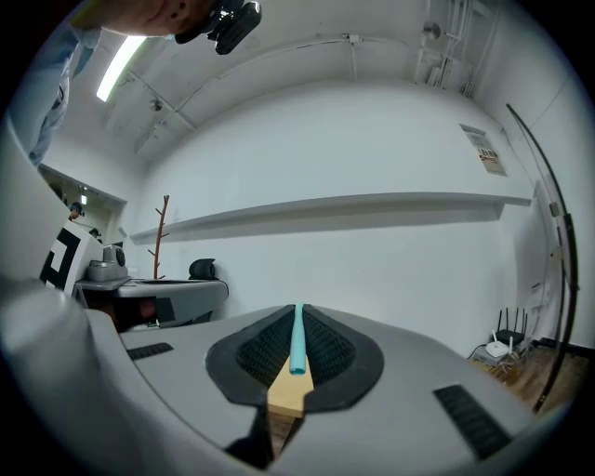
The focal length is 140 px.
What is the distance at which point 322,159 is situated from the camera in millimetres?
865

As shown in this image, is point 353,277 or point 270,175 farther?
point 270,175

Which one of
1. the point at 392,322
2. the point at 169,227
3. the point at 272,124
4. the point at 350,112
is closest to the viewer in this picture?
the point at 392,322

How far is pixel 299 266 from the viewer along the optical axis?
906 millimetres

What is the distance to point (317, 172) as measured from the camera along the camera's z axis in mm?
849

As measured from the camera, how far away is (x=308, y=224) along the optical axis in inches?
37.56

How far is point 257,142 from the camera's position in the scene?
1072mm

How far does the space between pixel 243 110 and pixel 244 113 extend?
0.15 m

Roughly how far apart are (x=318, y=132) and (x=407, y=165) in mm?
681

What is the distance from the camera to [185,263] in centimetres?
118.7

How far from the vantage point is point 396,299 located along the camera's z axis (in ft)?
2.33

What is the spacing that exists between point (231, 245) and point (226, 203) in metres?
0.34

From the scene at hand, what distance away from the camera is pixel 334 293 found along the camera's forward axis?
81.6 cm

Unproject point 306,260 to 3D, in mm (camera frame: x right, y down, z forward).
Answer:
(47, 161, 904)

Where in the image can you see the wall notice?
(489, 148)

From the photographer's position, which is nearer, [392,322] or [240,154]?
[392,322]

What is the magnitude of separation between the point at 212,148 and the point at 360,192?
5.202ft

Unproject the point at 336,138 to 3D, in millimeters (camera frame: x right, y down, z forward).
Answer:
(266, -701, 878)
